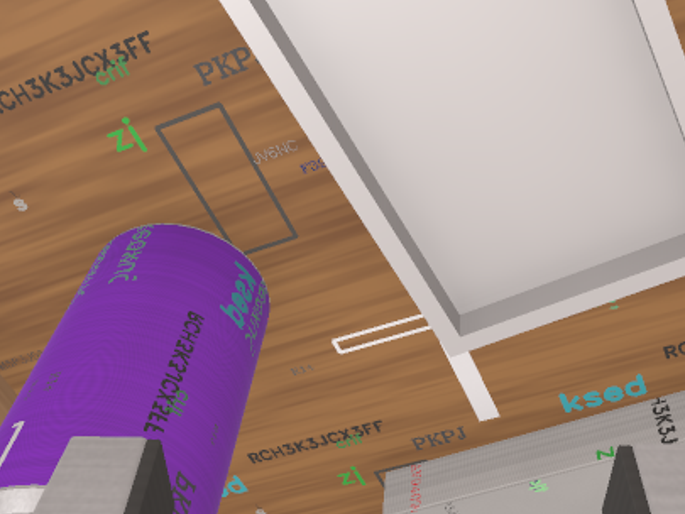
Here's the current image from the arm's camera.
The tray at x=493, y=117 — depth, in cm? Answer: ~26.4 centimetres
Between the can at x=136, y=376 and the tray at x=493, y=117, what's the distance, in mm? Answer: ~132 millimetres
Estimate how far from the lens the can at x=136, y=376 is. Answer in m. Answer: ~0.241 metres
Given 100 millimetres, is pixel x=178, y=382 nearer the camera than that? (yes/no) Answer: no
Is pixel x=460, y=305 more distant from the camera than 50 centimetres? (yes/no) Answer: no
